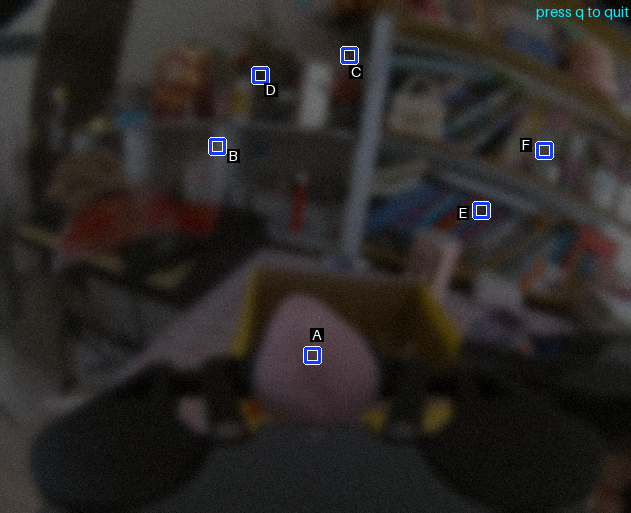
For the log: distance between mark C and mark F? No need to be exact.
around 558 mm
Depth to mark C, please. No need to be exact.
around 599 mm
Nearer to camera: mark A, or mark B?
mark A
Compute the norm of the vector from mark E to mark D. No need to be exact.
around 694 mm
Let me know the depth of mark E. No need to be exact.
around 652 mm
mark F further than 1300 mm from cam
no
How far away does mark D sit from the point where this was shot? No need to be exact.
around 674 mm
